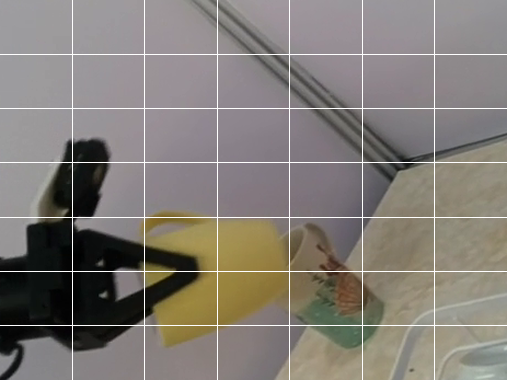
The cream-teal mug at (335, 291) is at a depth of 61.4 cm.
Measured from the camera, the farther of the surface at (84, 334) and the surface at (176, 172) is the surface at (176, 172).
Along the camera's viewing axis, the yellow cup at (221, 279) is 37.4 cm out.
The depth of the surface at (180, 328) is 36.9 cm.
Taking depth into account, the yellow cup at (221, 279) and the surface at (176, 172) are 42.6 cm apart.
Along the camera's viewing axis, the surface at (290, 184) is 85.4 cm out.
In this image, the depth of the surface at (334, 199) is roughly 88.2 cm.
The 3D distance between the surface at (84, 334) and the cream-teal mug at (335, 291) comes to 34.0 cm.
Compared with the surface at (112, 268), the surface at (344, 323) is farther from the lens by 26.6 cm.
